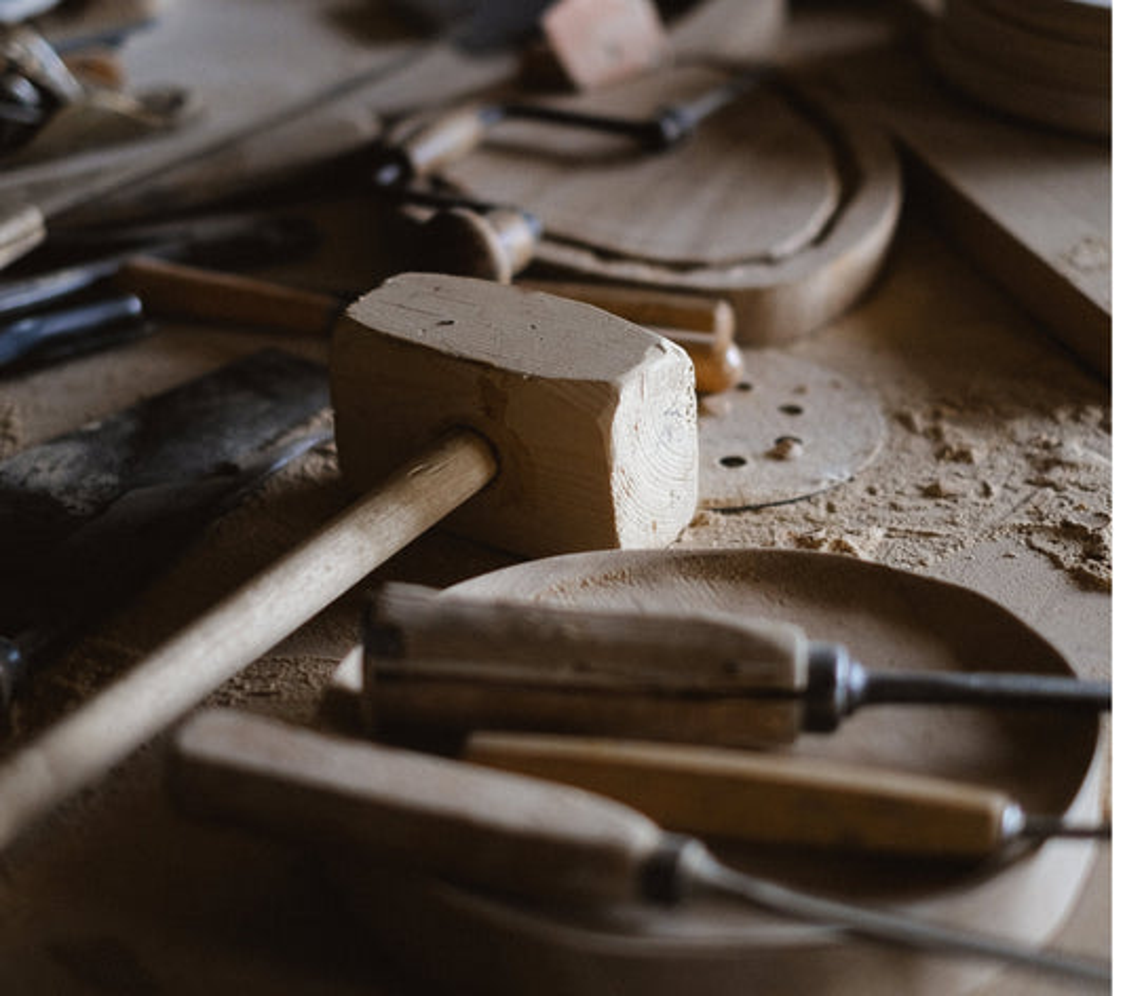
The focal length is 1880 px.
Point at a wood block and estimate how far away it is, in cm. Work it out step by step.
Position in the image: (530, 410)
Edge pixels: (336, 334), (695, 477)
Size in the image = √((695 - 336)² + (477 - 334)²) = 386 px
True size ≈ 11.6 cm
Distance from the camera = focal length · true size / size in the image = 1880 · 11.6 / 386 = 56.5 cm
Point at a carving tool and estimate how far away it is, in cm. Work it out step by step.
Position in the image: (509, 830)
Edge pixels: (180, 754), (1104, 975)
Size in the image = √((1104 - 180)² + (975 - 754)²) = 950 px
True size ≈ 20.8 cm
Distance from the camera = focal length · true size / size in the image = 1880 · 20.8 / 950 = 41.2 cm
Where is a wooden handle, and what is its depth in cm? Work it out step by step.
Position in the image: (765, 796)
Edge pixels: (465, 754), (1005, 834)
Size in the image = √((1005 - 465)² + (834 - 754)²) = 546 px
True size ≈ 12.5 cm
Distance from the camera = focal length · true size / size in the image = 1880 · 12.5 / 546 = 43.0 cm
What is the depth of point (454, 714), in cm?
45.4
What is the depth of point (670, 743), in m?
0.451
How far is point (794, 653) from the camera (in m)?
0.442
